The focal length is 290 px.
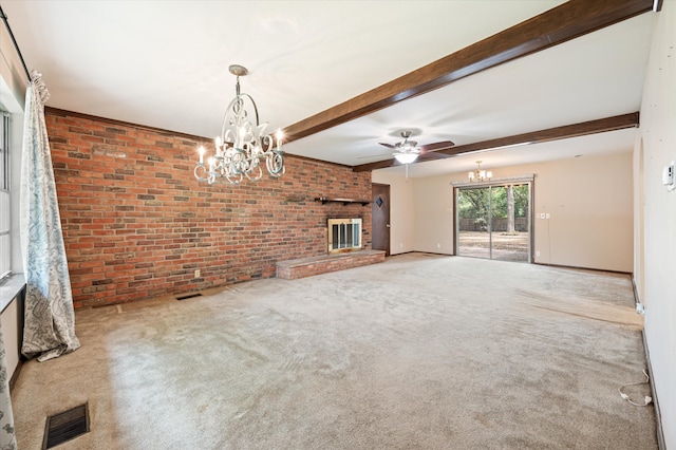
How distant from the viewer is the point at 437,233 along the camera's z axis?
27.6 feet

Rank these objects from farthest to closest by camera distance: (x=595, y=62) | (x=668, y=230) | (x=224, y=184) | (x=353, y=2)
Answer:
(x=224, y=184) > (x=595, y=62) > (x=353, y=2) > (x=668, y=230)

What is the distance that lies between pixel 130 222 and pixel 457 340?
165 inches

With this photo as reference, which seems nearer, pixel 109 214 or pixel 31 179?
pixel 31 179

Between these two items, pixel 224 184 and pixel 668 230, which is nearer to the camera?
pixel 668 230

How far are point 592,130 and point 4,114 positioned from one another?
21.1ft

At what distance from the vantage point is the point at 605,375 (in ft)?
6.75

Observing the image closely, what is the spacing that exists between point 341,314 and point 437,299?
141 centimetres

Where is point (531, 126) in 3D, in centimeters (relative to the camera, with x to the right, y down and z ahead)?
(267, -136, 400)

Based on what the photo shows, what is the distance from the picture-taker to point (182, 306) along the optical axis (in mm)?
3643

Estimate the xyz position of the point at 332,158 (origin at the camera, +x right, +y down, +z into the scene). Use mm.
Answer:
(-124, -1407, 6195)

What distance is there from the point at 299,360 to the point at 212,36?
8.06 feet

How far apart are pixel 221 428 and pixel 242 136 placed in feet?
6.32

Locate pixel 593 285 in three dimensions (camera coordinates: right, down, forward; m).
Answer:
(4.04, 0.96, 4.61)

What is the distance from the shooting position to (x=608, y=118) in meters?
3.68

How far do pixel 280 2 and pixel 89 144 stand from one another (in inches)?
131

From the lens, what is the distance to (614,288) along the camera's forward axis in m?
4.40

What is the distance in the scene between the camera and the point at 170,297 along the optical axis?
4074 millimetres

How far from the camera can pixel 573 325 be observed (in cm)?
295

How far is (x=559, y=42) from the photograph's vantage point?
1.92 meters

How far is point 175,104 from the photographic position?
3.21 m

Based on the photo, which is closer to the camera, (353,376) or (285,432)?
(285,432)

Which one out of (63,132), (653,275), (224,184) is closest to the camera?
(653,275)
